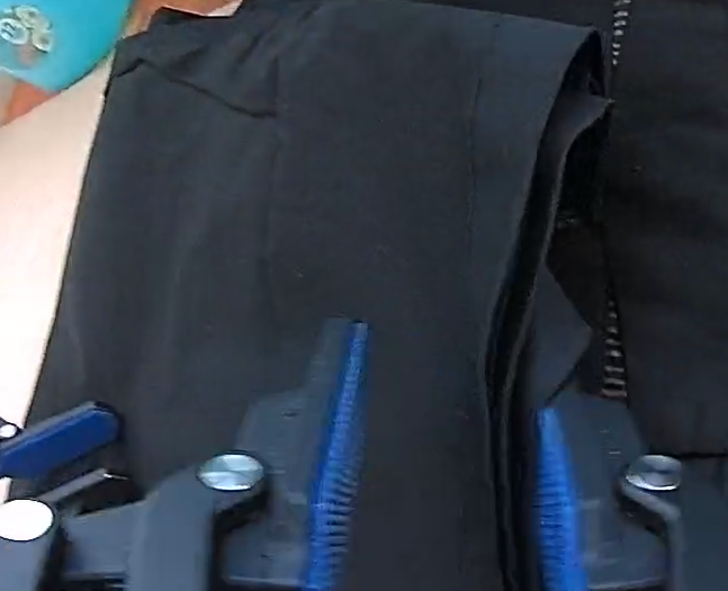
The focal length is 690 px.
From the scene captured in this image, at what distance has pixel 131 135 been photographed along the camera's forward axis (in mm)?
244

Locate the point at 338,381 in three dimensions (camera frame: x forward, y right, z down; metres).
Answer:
(0.100, -0.004, 0.012)

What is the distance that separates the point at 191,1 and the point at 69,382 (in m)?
0.246

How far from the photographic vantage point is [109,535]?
0.246ft

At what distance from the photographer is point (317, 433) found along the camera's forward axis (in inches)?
3.51

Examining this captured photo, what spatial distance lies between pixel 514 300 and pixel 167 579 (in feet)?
0.273

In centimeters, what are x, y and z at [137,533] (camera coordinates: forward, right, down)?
(7.1, -2.5, 2.7)

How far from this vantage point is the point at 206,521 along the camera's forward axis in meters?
0.072

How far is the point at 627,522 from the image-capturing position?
0.238ft

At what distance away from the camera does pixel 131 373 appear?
235 millimetres

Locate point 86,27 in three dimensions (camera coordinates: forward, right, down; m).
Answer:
(0.448, -0.208, -0.186)

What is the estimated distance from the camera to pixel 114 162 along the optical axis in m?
0.249

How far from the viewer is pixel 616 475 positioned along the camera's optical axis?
0.255 feet

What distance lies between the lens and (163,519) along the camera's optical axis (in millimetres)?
72
